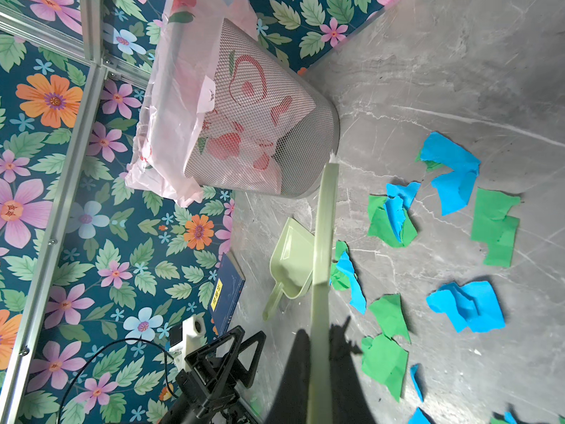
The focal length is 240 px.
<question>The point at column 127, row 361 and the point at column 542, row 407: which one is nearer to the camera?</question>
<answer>the point at column 542, row 407</answer>
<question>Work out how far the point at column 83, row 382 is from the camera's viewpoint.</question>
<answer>~25.6 inches</answer>
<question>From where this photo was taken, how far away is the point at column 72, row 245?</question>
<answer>~25.5 inches</answer>
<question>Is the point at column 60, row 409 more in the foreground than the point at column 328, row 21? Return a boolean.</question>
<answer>false</answer>
